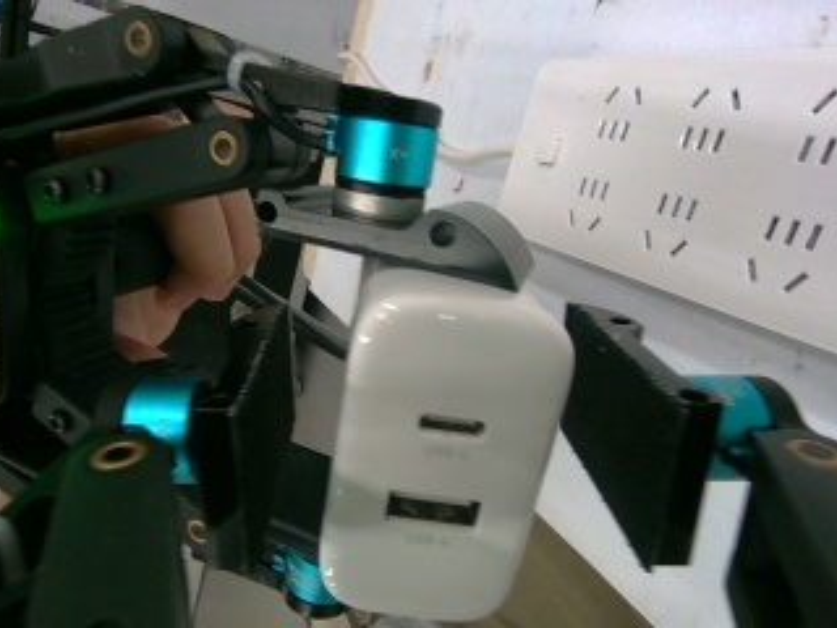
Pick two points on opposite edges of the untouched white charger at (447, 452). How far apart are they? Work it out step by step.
Physical size: about 2.2 cm
Endpoints: (338, 429), (542, 472)
Apparent size = sqrt((542 - 338)^2 + (472 - 429)^2) = 208 px
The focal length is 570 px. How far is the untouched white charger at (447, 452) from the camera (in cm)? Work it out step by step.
Depth = focal length * physical size / apparent size = 570 * 2.2 / 208 = 6.0 cm
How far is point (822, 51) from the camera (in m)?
0.174
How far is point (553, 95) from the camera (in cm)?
27.3
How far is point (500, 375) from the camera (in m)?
0.056
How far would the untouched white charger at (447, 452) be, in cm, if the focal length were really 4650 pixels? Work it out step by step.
Depth = focal length * physical size / apparent size = 4650 * 2.2 / 208 = 49.2 cm
